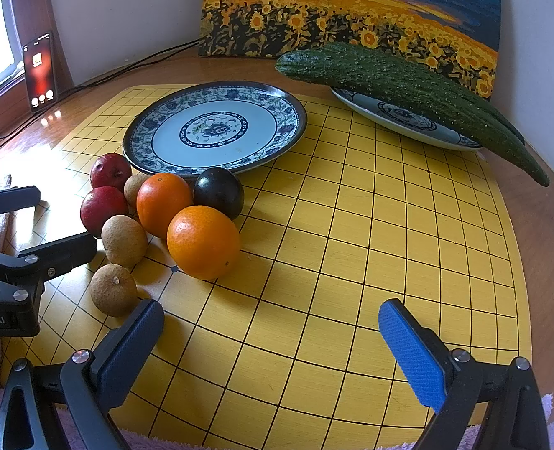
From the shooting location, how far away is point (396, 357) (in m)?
0.08

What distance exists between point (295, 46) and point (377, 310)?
0.37m

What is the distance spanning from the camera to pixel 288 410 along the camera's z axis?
86mm

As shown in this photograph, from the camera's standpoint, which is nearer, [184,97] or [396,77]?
[396,77]

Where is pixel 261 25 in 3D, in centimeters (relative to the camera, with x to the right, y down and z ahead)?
(-2.2, -30.9, 31.0)

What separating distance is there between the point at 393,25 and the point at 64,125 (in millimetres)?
487

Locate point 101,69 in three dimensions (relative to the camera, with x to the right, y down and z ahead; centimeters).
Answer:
(-36.3, -32.6, 37.0)

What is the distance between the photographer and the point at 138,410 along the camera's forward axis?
0.261ft

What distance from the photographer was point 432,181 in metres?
0.17

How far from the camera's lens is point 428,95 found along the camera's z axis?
161mm

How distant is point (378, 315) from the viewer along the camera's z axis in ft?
0.37

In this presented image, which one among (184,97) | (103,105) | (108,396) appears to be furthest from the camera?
(103,105)

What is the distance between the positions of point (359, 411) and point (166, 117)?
25.7 cm

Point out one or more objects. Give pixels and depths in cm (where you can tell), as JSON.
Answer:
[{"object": "dark plum", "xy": [219, 191], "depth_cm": 12.0}, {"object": "phone", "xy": [39, 72]}]

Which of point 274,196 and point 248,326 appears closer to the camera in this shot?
point 248,326

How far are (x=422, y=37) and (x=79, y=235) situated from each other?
451 mm

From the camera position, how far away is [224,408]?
0.09m

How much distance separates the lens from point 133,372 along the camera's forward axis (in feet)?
0.23
